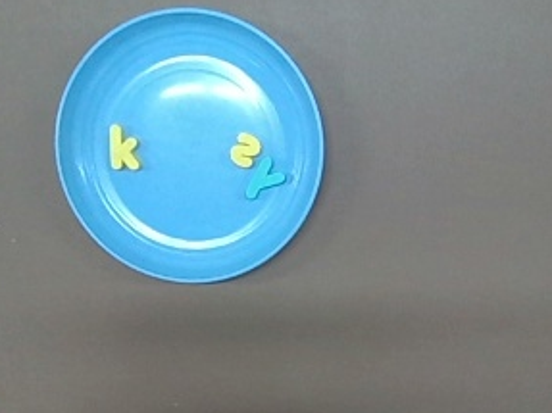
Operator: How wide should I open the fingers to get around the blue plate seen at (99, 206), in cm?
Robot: ~20 cm
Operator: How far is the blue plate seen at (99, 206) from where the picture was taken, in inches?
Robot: ~22 in
